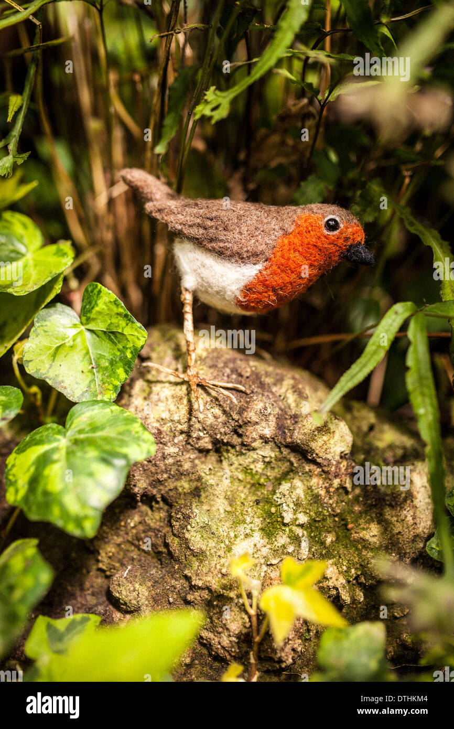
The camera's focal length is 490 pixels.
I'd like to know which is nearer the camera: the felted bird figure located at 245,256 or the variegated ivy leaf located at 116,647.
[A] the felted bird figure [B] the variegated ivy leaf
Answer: B
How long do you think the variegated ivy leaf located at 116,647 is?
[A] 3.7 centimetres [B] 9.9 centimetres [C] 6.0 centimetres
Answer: C
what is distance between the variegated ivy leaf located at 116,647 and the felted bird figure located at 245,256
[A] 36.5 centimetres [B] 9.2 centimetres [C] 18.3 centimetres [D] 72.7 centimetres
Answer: C
